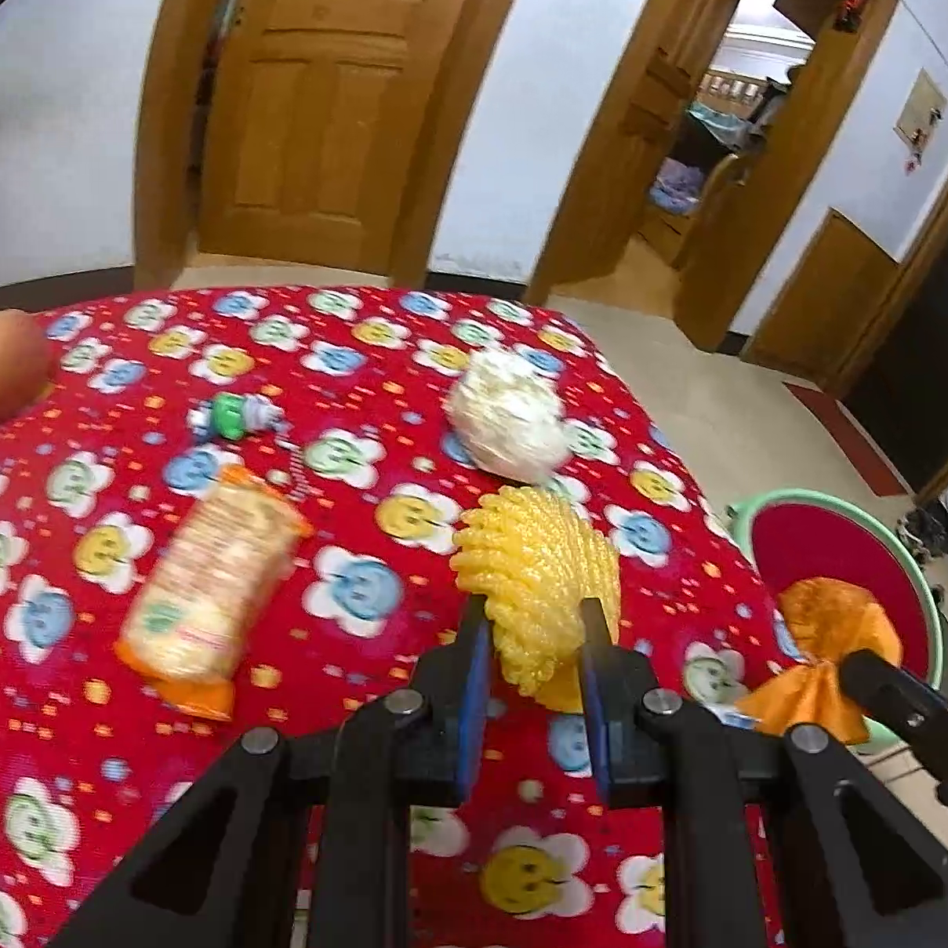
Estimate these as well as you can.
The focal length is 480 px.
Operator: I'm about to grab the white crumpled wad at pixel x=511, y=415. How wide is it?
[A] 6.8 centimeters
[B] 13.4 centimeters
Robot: A
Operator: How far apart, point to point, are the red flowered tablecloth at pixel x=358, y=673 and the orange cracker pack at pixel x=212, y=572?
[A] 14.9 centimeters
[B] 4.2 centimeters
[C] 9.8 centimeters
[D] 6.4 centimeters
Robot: D
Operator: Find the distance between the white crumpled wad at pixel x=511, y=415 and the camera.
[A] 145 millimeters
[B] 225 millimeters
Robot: B
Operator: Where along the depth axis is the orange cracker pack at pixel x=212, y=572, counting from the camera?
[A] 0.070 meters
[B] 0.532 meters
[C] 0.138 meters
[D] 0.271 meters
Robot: C
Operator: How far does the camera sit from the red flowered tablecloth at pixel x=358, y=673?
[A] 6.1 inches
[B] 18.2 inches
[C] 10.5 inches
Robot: A
